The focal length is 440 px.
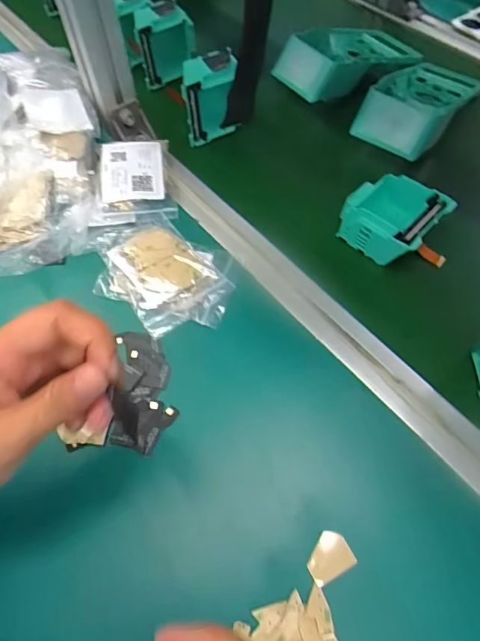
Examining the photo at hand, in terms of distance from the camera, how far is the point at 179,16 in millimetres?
504

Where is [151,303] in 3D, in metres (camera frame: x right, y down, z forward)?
(-0.073, -0.014, 0.357)

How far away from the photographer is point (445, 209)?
387 mm

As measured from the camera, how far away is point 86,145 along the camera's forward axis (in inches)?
17.79

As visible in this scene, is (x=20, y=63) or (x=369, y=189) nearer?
(x=369, y=189)

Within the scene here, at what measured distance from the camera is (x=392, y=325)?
0.41m

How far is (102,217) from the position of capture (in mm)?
416

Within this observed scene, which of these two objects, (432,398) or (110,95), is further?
(110,95)

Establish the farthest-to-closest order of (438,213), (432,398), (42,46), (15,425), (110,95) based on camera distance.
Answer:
1. (42,46)
2. (110,95)
3. (438,213)
4. (432,398)
5. (15,425)

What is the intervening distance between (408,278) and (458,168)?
19.7 cm

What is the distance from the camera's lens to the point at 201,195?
1.453ft

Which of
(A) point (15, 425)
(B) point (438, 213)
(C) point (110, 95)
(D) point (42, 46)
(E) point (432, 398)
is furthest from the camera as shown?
(D) point (42, 46)

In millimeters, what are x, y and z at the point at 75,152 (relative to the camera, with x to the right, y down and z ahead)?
(-169, -172, 447)

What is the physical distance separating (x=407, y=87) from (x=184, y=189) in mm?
289

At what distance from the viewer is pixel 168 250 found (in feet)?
1.24

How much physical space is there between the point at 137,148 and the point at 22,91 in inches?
5.70

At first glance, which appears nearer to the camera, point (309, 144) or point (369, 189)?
point (369, 189)

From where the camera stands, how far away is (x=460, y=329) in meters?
0.38

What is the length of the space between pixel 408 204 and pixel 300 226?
0.11 meters

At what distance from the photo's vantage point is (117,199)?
42.1 centimetres

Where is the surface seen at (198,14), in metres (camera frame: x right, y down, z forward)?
(-0.063, -0.465, 0.663)

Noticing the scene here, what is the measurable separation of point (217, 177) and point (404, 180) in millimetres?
204

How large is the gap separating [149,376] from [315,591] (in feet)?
0.61
